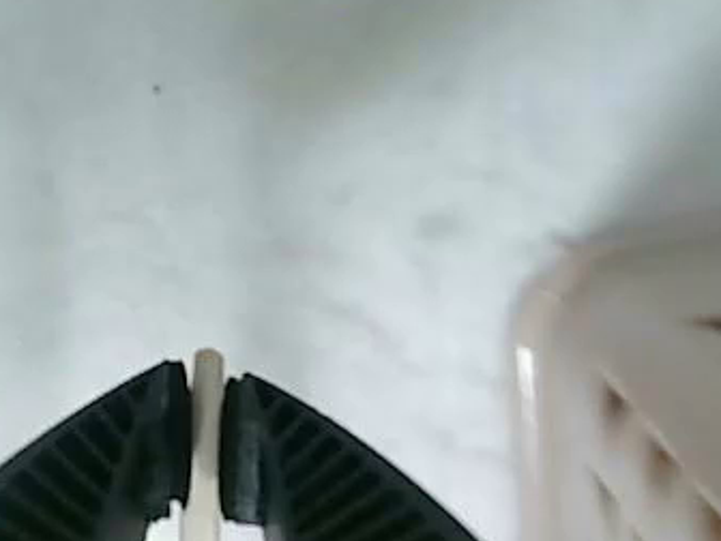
[INFO] point (434, 142) depth estimate: 143mm
[INFO] point (189, 226) depth estimate: 142mm
[INFO] point (689, 80) depth estimate: 145mm
[INFO] point (503, 368) depth estimate: 161mm
[INFO] point (119, 48) depth estimate: 130mm
[INFO] point (359, 417) depth estimate: 161mm
[INFO] depth to point (74, 443): 112mm
